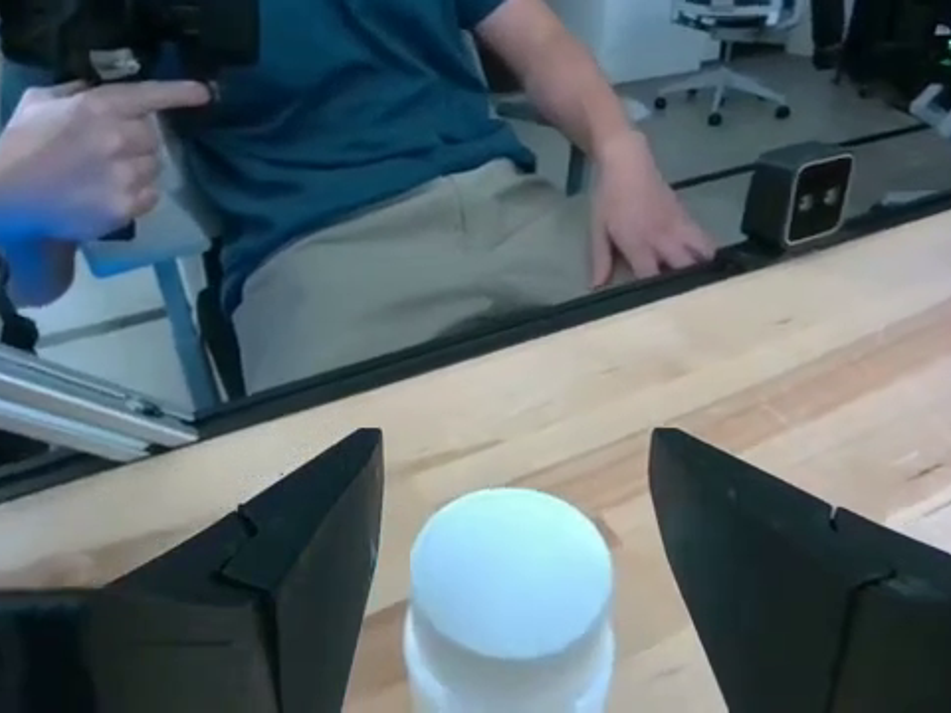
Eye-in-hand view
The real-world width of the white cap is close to 34 millimeters.
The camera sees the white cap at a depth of 113 millimeters.
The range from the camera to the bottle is 102 millimeters.
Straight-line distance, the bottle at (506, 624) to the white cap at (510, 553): 13 millimeters.
